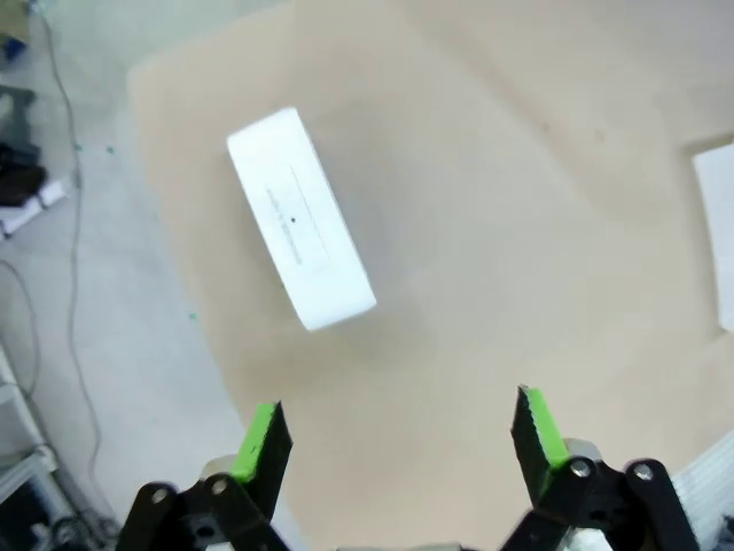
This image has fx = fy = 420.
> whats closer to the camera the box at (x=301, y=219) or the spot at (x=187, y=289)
the box at (x=301, y=219)
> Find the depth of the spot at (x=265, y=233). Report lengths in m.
0.243 m
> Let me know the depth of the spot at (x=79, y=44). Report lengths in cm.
104.4 cm
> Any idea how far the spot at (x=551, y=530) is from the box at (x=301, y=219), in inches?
8.2 in
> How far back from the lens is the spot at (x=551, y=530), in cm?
6.9 cm
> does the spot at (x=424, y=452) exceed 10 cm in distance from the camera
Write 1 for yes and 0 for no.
1
